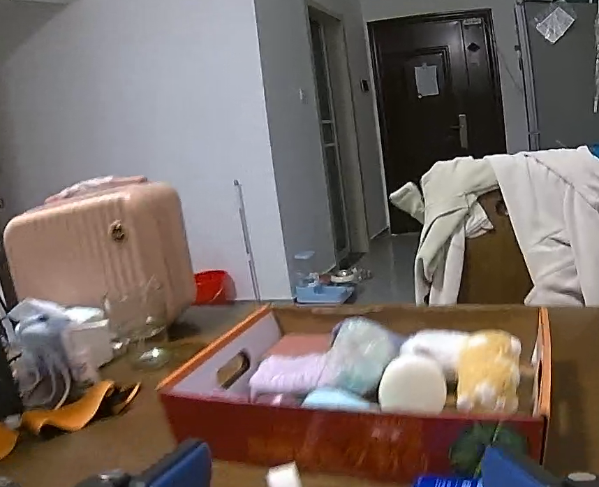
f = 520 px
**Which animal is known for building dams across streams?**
The beaver is known for building dams.

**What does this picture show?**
It shows an indoor room with a table holding various household items, seen from just above the tabletop.

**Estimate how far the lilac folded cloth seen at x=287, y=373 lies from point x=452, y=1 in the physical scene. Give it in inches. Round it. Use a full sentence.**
The vector from point x=452, y=1 to the lilac folded cloth seen at x=287, y=373 has a length of 189in.

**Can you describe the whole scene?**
An open cardboard box of soft-looking items sits on a brown table, with a pink case and some glassware to the left. Behind the table, pale clothing is draped over a chair. Further back are plain light walls and a dark front door.

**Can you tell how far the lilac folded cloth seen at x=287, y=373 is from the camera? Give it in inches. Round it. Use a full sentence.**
The camera is separated from the lilac folded cloth seen at x=287, y=373 by 20in.

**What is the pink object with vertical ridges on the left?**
It is a hard-shell suitcase.

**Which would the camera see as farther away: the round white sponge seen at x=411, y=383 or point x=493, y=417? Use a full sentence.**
Of the round white sponge seen at x=411, y=383 and point x=493, y=417, the camera is farther from the round white sponge seen at x=411, y=383.

